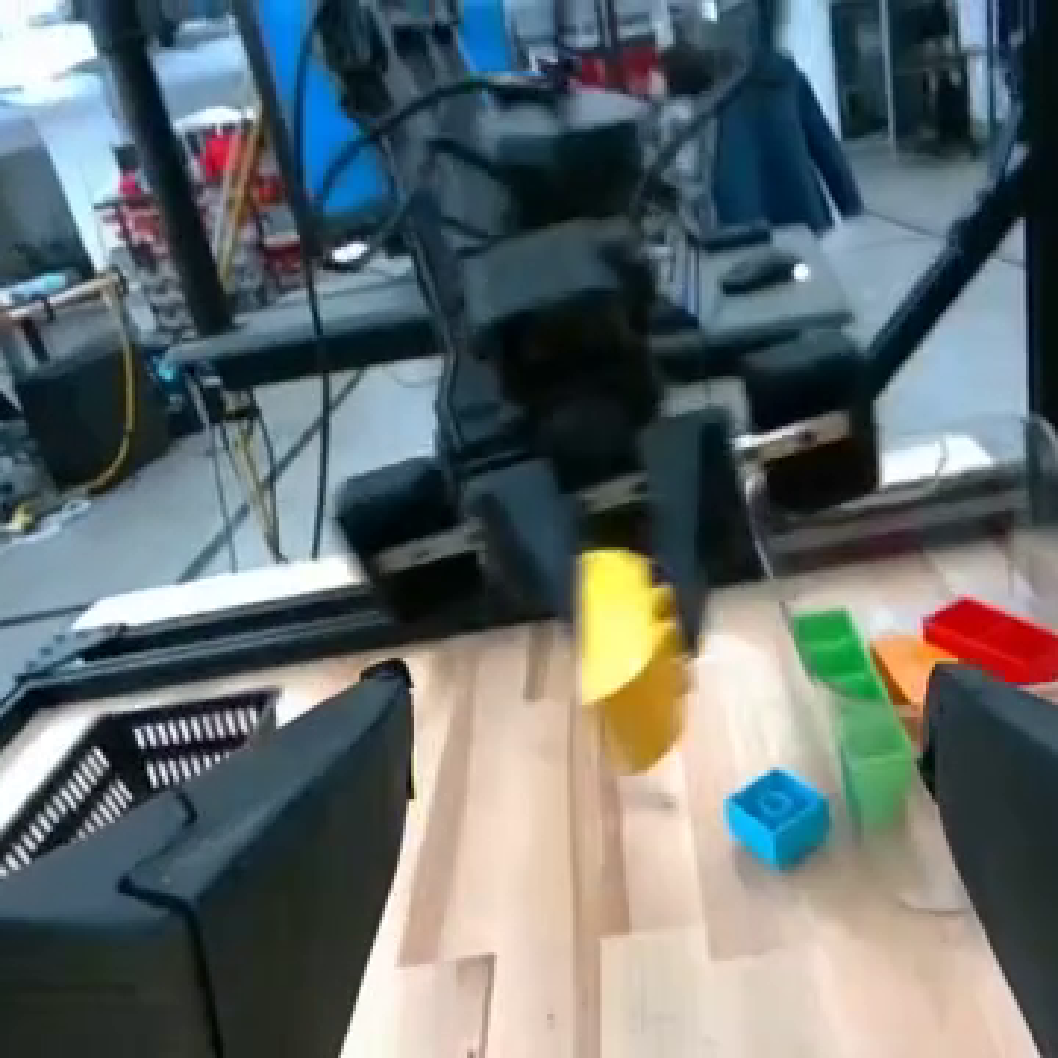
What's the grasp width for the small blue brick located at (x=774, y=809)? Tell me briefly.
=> Around 3.9 cm across.
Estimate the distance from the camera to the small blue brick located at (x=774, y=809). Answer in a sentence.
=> It's about 41.2 cm away.
